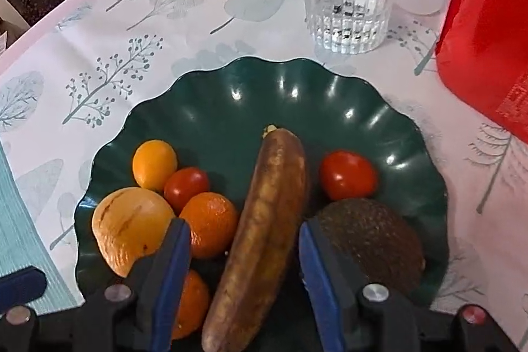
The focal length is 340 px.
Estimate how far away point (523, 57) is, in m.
0.16
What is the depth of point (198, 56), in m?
0.31
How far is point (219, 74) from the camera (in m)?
0.26
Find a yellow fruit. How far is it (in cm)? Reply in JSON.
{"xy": [130, 222], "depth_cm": 17.6}
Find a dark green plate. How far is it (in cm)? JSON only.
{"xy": [214, 115], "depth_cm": 25.7}
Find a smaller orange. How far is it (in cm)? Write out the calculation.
Position in the image: (210, 217)
Edge pixels: (201, 193), (220, 253)
Span in the image = √((220 - 201)² + (253 - 193)²) = 63 px
Physical span ≈ 3.6 cm
Depth = focal length · physical span / span in the image = 340 · 3.6 / 63 = 19.4 cm
